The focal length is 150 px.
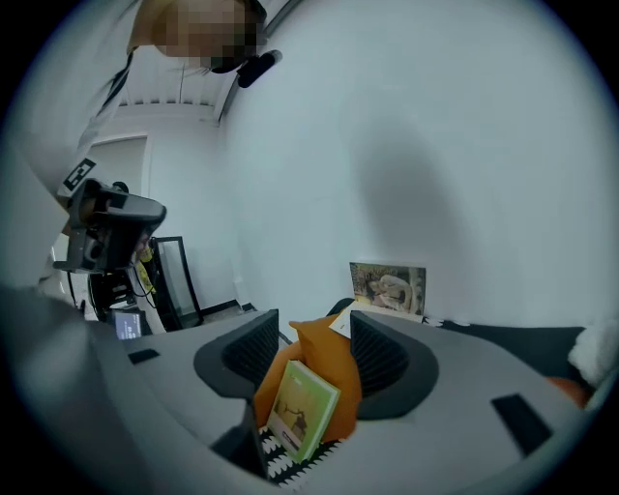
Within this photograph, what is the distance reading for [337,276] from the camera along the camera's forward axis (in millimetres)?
525

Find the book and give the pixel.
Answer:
[302, 409]

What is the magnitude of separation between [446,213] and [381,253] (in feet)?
0.639

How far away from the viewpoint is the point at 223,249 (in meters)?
1.701

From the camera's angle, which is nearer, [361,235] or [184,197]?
[361,235]

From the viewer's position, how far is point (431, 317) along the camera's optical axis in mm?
294

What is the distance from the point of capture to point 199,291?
5.021ft

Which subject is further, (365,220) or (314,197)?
(314,197)

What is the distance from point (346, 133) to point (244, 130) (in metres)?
1.095

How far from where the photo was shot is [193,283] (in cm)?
149.1

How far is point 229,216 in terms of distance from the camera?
1.596 m

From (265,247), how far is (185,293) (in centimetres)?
133.4

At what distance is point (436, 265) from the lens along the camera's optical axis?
28.2cm

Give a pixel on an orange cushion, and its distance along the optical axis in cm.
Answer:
[329,349], 32.6 cm

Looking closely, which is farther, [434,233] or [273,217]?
[273,217]

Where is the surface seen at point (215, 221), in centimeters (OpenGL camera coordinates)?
(-122.2, 28.4, -163.8)

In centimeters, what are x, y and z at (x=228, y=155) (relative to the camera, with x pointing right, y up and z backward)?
(-94.6, 101.7, -137.7)

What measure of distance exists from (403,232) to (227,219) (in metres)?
1.902

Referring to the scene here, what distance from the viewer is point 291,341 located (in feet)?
3.121
